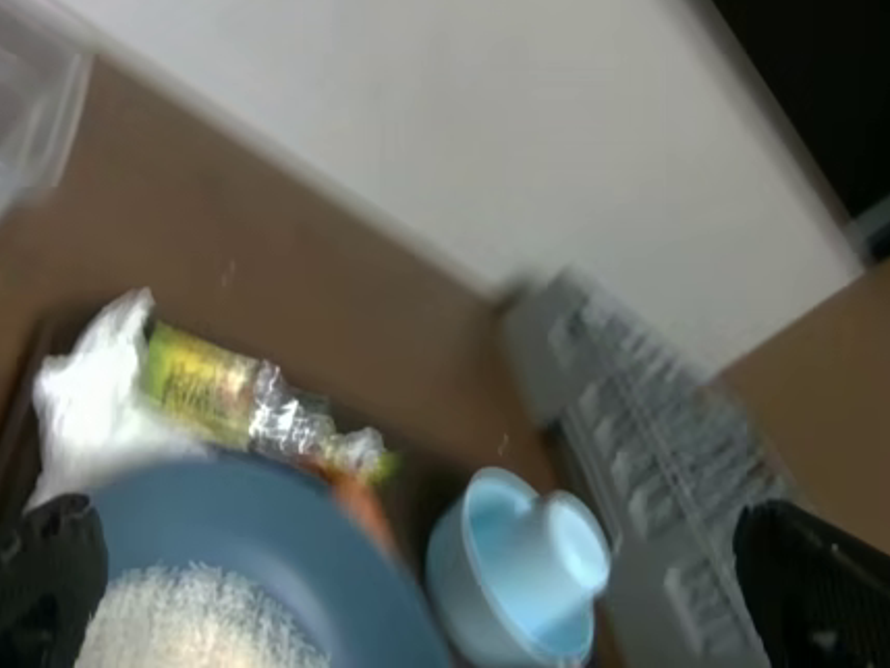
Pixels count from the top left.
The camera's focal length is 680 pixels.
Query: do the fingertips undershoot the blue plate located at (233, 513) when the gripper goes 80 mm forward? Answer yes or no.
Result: Yes.
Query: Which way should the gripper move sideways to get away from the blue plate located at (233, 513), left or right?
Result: Right.
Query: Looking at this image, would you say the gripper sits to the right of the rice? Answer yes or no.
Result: Yes.
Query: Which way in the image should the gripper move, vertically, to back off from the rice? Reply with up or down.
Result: Up.
